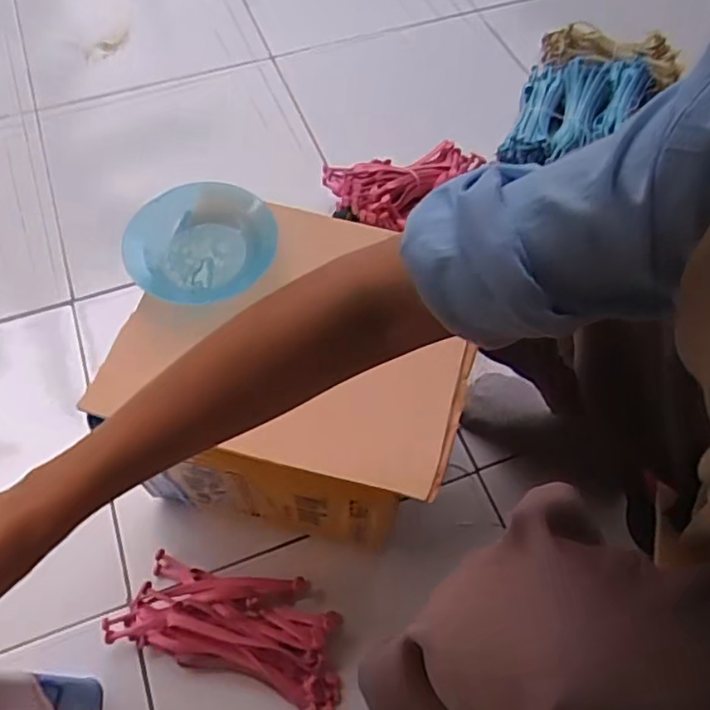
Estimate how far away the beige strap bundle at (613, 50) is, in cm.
102.2
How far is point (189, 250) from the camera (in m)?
0.528
